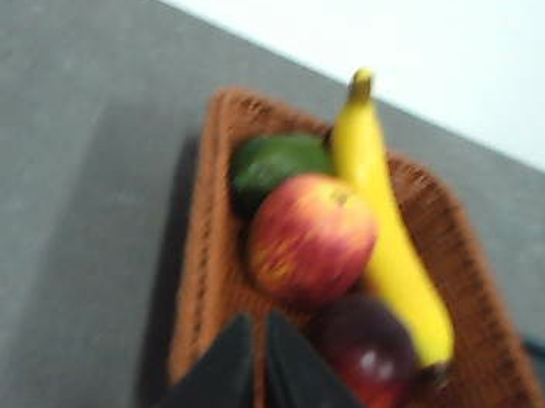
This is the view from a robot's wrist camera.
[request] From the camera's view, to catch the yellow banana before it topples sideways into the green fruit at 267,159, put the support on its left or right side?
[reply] left
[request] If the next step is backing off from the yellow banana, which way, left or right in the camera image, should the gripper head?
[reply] left
